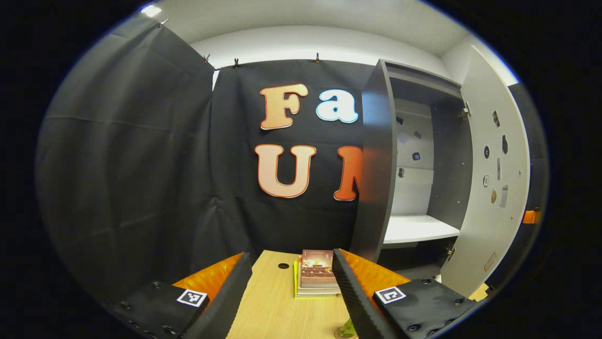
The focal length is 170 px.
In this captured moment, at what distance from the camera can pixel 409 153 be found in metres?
0.70

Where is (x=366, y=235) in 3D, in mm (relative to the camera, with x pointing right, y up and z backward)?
(255, -282, -576)

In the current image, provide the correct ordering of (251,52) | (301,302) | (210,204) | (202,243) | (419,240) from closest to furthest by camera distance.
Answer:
1. (419,240)
2. (301,302)
3. (202,243)
4. (210,204)
5. (251,52)

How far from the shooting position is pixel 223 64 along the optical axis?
1.05 m

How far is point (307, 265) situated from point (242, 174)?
0.68 metres

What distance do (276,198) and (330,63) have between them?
1.08 m

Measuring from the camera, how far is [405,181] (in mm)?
696

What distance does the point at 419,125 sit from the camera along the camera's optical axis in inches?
27.30

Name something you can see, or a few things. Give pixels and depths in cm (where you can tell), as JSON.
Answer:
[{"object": "coaster", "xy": [342, 336]}, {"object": "cabinet", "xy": [407, 179], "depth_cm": 69.4}]

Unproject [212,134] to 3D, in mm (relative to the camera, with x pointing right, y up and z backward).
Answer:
(-539, 251, -930)

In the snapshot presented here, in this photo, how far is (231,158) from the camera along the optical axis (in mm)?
975

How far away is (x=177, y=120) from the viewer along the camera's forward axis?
630 mm

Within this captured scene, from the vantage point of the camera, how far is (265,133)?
95.7 centimetres

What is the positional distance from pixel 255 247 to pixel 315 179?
0.64 m

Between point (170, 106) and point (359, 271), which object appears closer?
point (359, 271)

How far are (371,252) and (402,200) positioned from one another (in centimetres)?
36.0

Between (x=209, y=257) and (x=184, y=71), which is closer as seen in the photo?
(x=184, y=71)

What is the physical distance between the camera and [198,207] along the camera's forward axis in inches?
30.80
